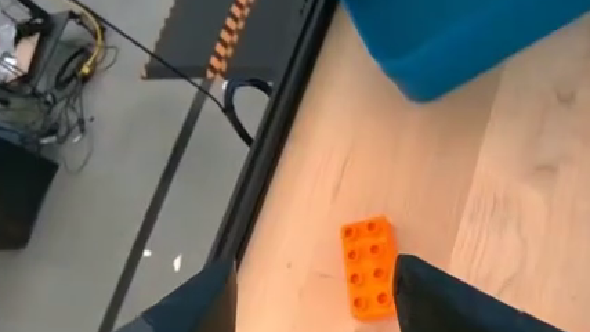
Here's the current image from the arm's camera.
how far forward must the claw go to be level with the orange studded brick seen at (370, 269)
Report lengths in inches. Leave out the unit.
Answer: 6.4
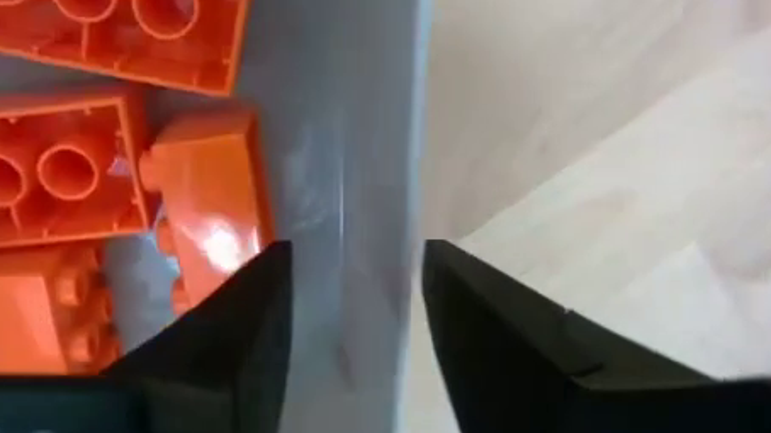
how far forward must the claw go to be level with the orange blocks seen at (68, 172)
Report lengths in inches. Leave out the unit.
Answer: 0.6
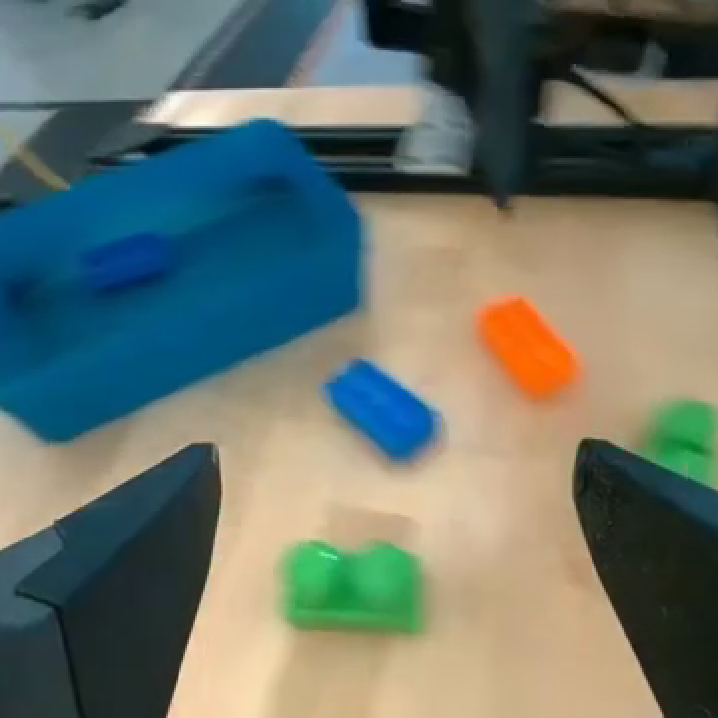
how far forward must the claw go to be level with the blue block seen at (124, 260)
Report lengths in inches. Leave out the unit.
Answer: 15.1
